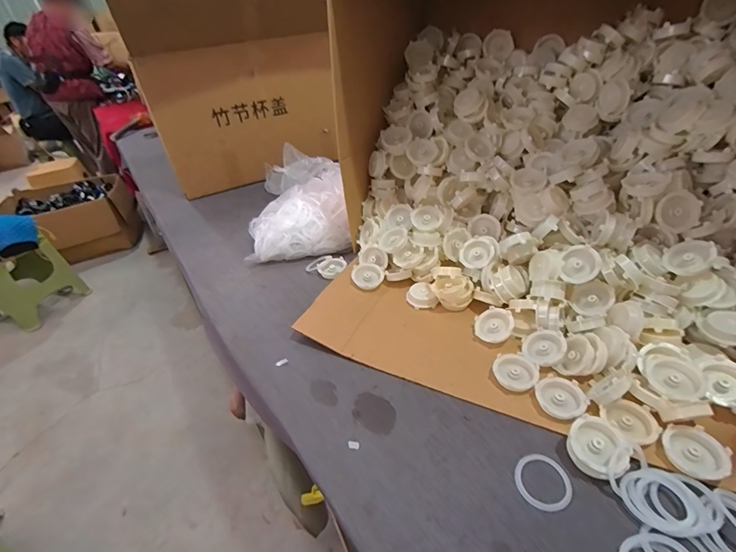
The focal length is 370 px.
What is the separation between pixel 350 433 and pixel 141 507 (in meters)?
1.04

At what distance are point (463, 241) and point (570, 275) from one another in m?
0.19

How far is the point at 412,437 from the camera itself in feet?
1.52

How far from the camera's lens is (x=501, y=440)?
0.45 metres

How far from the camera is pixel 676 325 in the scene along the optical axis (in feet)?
1.66

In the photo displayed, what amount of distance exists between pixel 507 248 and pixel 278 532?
1004mm

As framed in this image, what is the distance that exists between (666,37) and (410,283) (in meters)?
0.59

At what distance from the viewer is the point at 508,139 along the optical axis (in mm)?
713

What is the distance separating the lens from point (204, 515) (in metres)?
1.11

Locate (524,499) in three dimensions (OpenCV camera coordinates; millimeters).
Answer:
(168, 240, 398)

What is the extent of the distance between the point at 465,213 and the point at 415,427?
42.4cm

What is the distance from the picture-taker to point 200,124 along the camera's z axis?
3.542ft

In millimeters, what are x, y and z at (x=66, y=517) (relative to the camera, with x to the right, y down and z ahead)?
(-932, 747, 1152)

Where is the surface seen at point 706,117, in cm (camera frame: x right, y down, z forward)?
(48.7, -22.8, 53.5)

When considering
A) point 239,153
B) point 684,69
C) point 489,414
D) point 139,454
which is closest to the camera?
point 489,414

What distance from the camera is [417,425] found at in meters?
0.47

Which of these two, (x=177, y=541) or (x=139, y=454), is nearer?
(x=177, y=541)

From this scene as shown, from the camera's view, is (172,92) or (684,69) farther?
(172,92)

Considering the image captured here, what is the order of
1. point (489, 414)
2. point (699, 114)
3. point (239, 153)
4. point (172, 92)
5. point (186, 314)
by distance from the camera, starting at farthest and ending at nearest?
point (186, 314) → point (239, 153) → point (172, 92) → point (699, 114) → point (489, 414)

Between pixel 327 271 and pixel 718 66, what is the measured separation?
0.72m

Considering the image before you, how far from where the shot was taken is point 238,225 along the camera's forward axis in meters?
1.02

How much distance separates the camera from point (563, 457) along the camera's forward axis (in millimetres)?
431

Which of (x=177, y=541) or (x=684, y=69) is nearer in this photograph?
(x=684, y=69)
